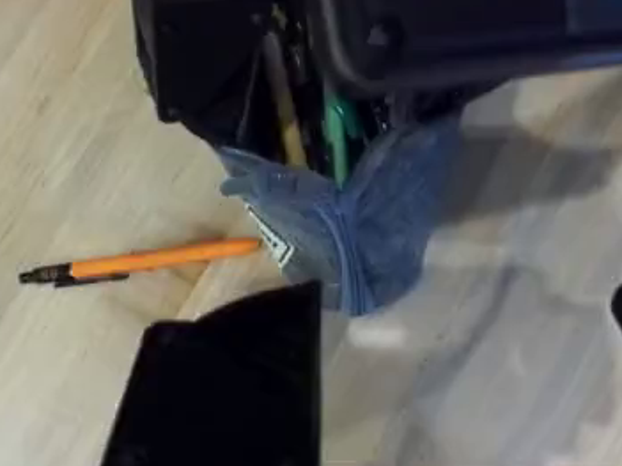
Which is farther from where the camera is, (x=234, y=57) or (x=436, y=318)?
(x=436, y=318)

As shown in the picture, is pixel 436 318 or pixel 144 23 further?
pixel 436 318

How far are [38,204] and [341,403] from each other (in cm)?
22.2

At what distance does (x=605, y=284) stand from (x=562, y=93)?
0.12m

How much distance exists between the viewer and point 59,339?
1.278 ft

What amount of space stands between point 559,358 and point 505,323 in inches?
1.39

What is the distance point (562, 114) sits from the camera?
0.38 meters

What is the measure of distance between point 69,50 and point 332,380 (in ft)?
0.87

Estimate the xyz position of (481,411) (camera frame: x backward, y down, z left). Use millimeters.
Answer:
(-363, 102, -97)

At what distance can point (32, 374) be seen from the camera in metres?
0.39

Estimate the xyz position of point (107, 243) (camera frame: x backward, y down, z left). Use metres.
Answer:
(-0.396, 0.007, 0.124)

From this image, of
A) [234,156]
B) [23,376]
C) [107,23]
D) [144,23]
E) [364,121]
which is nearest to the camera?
[144,23]

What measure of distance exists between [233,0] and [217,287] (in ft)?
0.68

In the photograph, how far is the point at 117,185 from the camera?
40.1 centimetres

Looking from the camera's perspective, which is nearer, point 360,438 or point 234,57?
point 234,57

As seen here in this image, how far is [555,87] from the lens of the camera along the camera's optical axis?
1.265 ft

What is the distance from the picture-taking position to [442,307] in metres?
0.37

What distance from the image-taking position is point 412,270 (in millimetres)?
352

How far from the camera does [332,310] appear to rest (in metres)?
0.38

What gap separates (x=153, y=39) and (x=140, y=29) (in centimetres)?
2.6

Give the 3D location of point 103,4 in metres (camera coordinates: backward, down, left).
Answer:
(-0.419, -0.146, 0.132)

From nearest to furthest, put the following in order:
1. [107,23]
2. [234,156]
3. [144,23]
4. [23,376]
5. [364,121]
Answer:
1. [144,23]
2. [234,156]
3. [364,121]
4. [23,376]
5. [107,23]

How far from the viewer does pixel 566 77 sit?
386 mm
